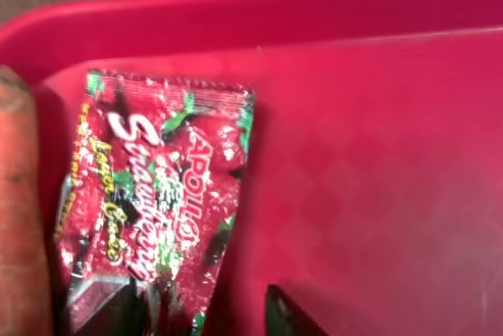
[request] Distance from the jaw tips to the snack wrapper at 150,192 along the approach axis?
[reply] about 2.2 cm
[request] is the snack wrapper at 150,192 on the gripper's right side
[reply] no
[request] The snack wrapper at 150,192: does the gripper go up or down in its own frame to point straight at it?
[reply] up
